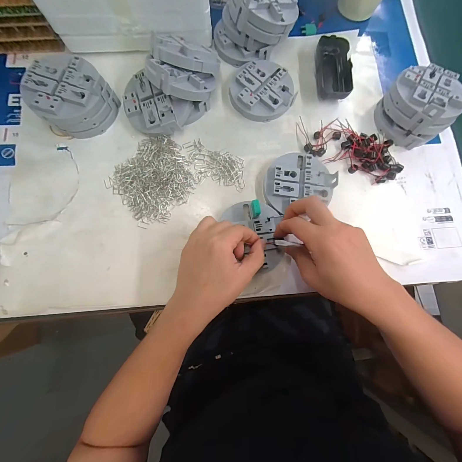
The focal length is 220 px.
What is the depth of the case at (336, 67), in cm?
37.5
